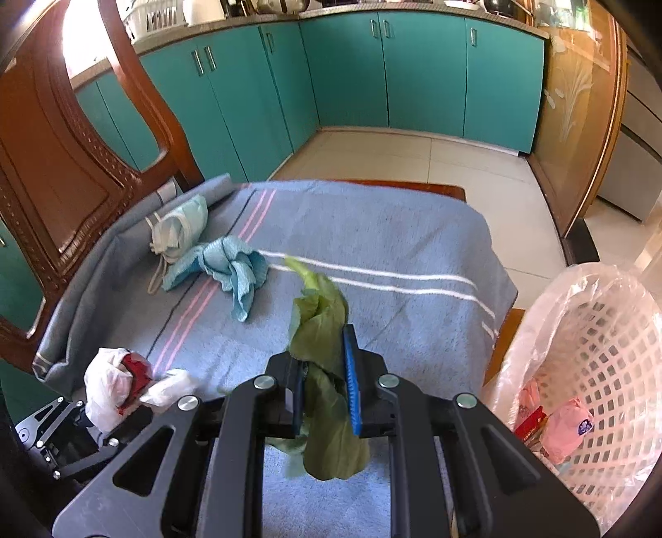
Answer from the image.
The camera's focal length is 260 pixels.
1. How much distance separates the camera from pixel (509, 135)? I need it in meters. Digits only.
0.984
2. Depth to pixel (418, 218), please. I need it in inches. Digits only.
9.1
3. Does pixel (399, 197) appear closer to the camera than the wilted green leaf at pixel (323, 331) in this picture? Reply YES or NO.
NO.
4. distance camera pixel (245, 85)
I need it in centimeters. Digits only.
77.0
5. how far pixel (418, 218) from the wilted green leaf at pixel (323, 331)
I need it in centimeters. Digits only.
16.8
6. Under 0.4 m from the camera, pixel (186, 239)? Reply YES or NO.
YES.
